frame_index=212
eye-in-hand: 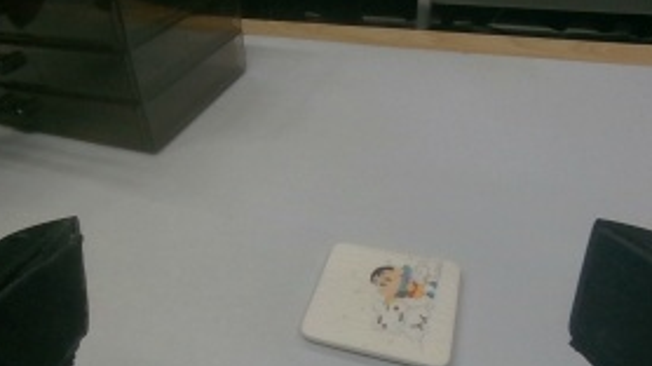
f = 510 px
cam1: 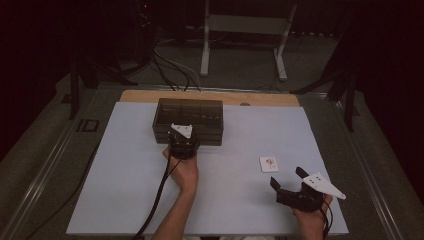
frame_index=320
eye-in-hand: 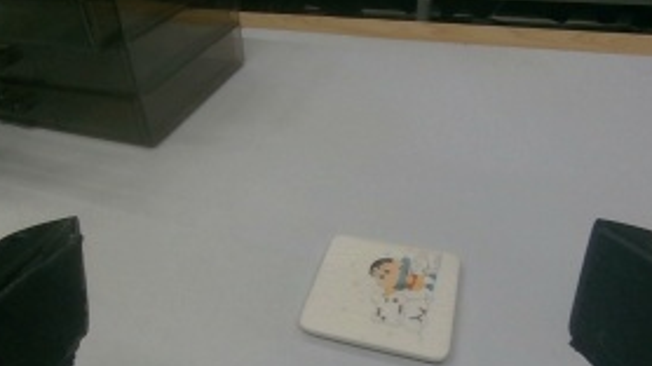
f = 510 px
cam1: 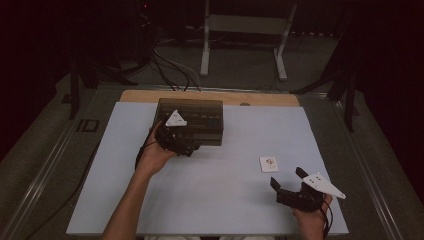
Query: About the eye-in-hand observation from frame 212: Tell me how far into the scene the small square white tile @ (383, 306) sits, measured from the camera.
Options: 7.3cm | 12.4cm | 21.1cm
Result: 21.1cm
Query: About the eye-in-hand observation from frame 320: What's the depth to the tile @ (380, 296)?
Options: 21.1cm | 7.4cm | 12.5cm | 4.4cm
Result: 21.1cm
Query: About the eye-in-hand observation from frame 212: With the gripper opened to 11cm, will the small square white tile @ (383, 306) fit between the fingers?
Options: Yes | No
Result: Yes
